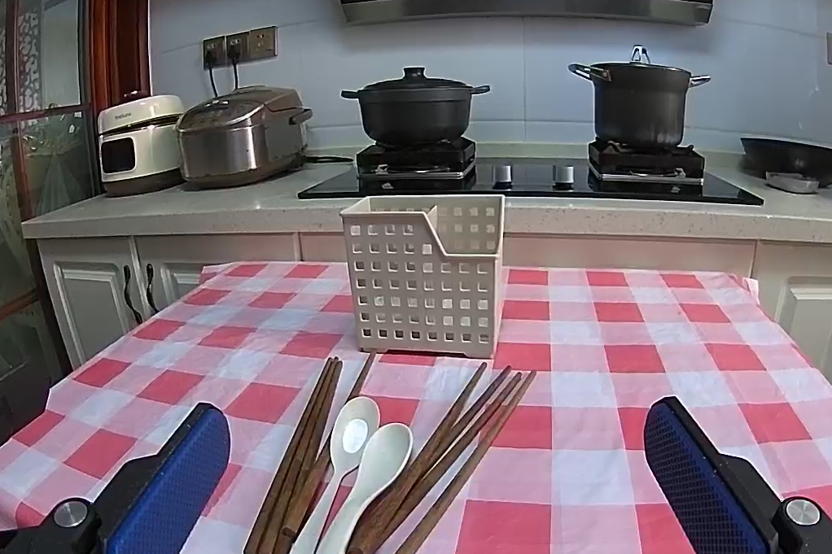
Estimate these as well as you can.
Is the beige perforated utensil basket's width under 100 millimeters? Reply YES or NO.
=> NO
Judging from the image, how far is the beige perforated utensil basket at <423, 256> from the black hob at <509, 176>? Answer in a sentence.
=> The black hob at <509, 176> lies at a distance from the beige perforated utensil basket at <423, 256> of about 397 millimeters.
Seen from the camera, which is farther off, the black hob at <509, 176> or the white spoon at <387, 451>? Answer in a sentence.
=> Of the black hob at <509, 176> and the white spoon at <387, 451>, the more distant from the viewpoint is the black hob.
